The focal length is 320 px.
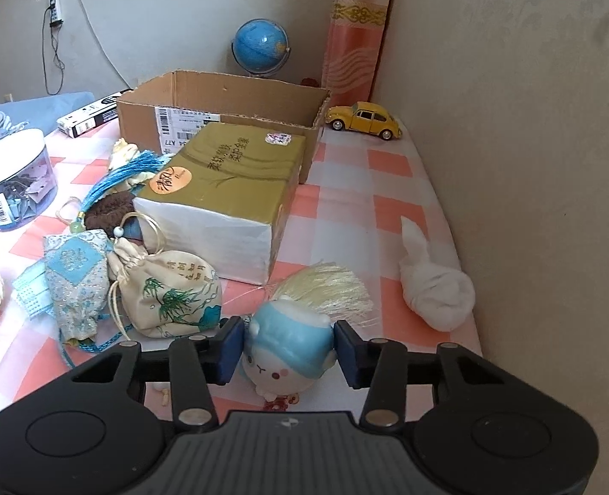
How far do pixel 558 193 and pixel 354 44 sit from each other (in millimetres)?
778

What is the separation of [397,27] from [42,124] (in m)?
0.958

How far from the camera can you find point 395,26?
62.5cm

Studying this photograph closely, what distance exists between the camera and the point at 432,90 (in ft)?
1.317

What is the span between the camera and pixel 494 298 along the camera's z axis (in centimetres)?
21.8

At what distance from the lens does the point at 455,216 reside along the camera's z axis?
308 millimetres

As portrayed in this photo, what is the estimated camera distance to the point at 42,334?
0.158 meters

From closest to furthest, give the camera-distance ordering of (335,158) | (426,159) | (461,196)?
1. (461,196)
2. (335,158)
3. (426,159)

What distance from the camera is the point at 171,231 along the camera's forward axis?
0.196 meters

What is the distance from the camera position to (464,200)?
11.53 inches

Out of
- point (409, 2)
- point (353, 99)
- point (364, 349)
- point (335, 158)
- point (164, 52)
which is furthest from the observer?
point (164, 52)

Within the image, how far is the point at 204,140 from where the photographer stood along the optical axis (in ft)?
0.804

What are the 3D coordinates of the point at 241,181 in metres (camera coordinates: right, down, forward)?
(-0.042, -0.044, 0.206)

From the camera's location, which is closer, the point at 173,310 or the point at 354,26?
the point at 173,310

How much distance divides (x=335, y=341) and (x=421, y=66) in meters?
0.510

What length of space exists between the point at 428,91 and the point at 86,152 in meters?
0.496

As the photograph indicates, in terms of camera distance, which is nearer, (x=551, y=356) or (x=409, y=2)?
(x=551, y=356)

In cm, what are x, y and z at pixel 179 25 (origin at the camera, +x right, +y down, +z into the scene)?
(-51.4, -93.8, 101.8)

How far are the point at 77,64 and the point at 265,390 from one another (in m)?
1.761

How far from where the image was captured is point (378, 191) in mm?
334

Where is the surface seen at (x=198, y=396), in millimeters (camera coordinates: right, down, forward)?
(-23, 33, 62)

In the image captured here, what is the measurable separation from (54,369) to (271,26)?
1.153 metres

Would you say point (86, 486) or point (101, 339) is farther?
point (101, 339)
